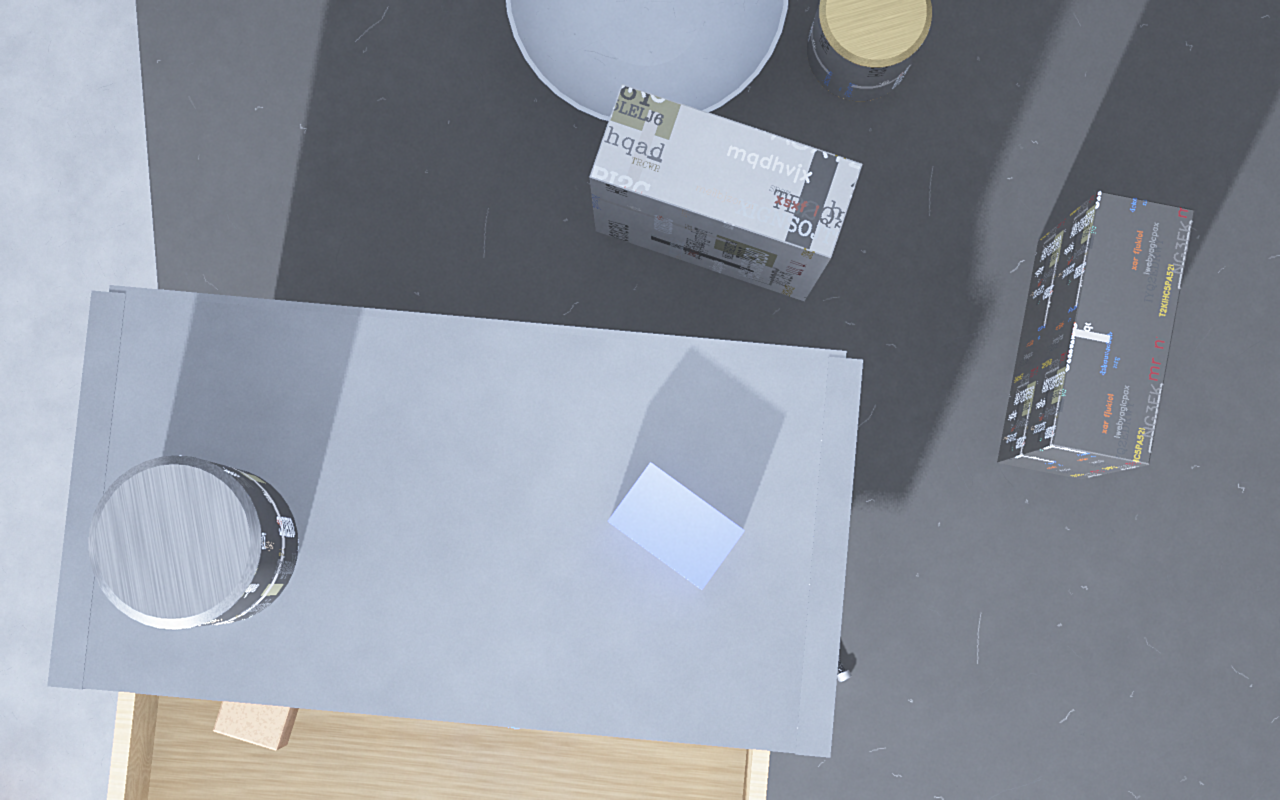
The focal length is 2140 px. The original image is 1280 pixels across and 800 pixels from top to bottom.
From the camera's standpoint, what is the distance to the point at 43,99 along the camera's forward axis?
232.2 cm

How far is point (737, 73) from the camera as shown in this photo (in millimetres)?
1470

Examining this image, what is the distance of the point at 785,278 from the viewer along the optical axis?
1.42m

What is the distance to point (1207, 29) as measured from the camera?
151.1 cm

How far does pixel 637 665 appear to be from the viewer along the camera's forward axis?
101.7 centimetres

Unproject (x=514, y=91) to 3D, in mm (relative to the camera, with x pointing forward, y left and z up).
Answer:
(1507, 88, 217)

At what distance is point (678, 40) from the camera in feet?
4.94

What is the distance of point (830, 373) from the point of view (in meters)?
1.03

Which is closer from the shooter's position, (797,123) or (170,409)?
(170,409)

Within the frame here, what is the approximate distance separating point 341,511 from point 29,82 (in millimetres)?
1456

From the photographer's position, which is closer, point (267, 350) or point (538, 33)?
point (267, 350)

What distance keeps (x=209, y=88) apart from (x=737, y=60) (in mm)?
371

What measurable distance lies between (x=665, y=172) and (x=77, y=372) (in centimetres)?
118.4

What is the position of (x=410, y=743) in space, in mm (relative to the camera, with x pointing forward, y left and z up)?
(1099, 118, -176)

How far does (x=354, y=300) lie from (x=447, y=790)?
491 mm

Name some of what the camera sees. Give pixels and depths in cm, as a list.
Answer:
- box (719,193): 129.3 cm

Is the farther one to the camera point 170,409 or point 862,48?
point 862,48

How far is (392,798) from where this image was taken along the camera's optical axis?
1097 mm
